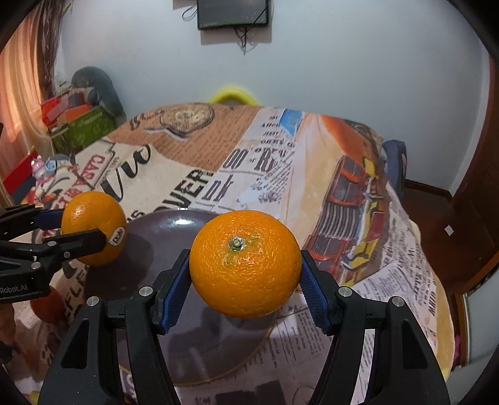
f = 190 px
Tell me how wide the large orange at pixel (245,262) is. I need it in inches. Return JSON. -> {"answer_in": 2.3}
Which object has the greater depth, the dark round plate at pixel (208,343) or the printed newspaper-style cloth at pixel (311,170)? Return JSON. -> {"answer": "printed newspaper-style cloth"}
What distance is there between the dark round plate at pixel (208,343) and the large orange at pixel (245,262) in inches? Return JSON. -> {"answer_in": 3.9}
